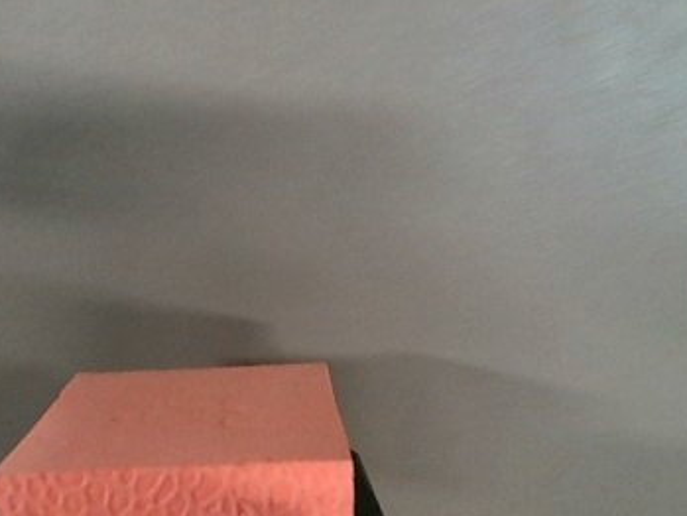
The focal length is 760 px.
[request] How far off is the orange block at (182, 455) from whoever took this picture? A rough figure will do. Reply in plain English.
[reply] 12 centimetres, roughly.
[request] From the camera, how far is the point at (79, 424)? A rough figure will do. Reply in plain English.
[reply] 14 centimetres.
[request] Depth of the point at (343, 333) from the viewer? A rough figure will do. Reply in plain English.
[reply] The point at (343, 333) sits about 22 centimetres away.
